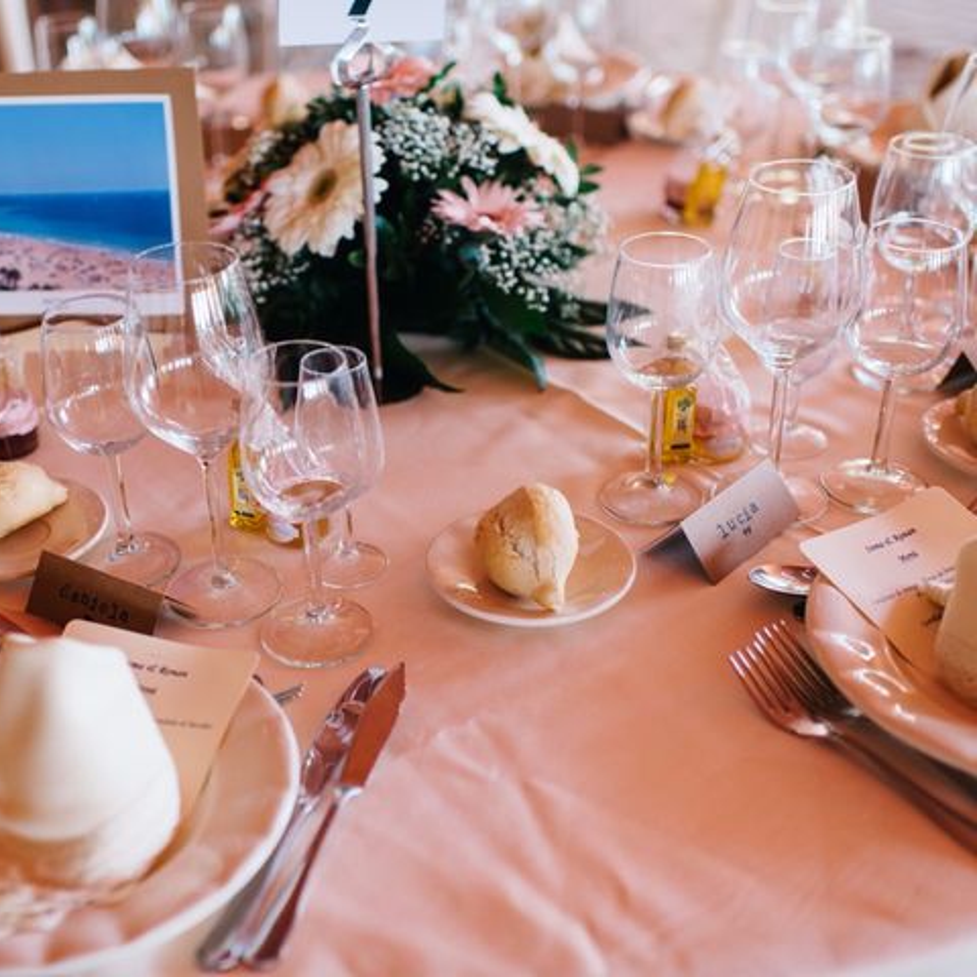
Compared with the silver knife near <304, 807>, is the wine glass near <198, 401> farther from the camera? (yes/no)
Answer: yes
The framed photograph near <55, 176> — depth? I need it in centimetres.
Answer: It's roughly 128.4 centimetres from the lens.
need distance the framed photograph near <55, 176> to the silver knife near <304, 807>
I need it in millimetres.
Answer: Around 550 millimetres, point to point.
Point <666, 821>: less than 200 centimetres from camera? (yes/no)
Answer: yes
